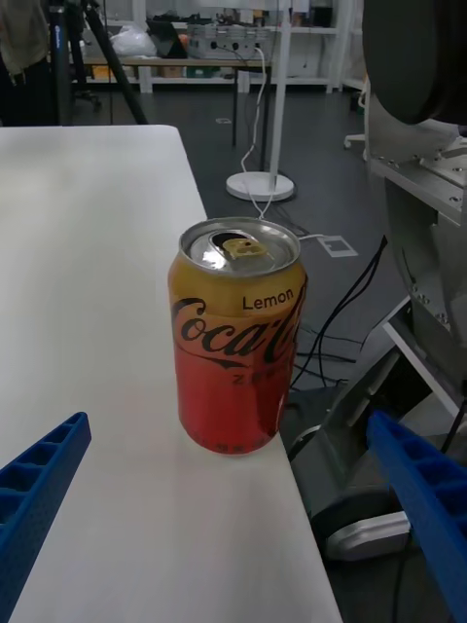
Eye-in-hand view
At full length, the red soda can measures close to 5.0 in.
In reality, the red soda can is 2.3 in wide.
